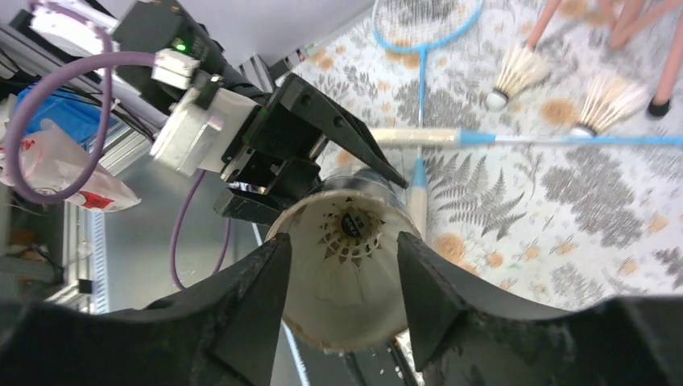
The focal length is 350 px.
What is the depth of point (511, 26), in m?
0.542
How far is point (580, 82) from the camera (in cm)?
46.8
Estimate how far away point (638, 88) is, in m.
0.388
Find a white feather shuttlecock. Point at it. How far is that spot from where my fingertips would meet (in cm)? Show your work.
Where the fingertips would meet: pixel (342, 239), depth: about 14.9 cm
White feather shuttlecock: pixel (618, 96), depth: about 39.6 cm
Forward = object depth - fingertip depth = 39.6 - 14.9 = 24.7 cm
Right of the fingertips: about 31.5 cm
Down from the fingertips: about -13.5 cm
Distance = sqrt(forward^2 + right^2 + down^2) = sqrt(24.7^2 + 31.5^2 + (-13.5)^2) = 42.2 cm
